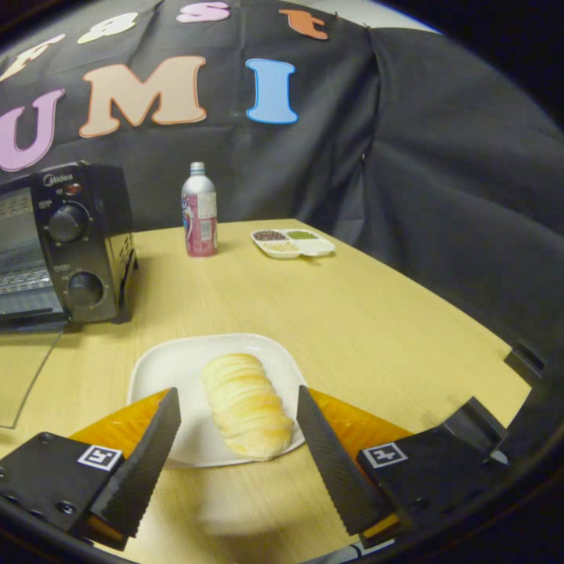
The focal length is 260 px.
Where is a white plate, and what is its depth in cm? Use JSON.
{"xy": [165, 377], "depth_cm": 21.0}
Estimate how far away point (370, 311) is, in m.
0.326
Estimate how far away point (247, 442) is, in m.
0.135
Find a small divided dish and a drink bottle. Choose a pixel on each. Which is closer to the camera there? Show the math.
Small divided dish: pixel (296, 244), depth: about 49.9 cm
Drink bottle: pixel (200, 211), depth: about 43.0 cm
Compare the depths: 43.0 < 49.9
Closer to the camera: drink bottle
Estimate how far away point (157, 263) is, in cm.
44.5
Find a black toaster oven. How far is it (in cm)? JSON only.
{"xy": [27, 247], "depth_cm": 33.9}
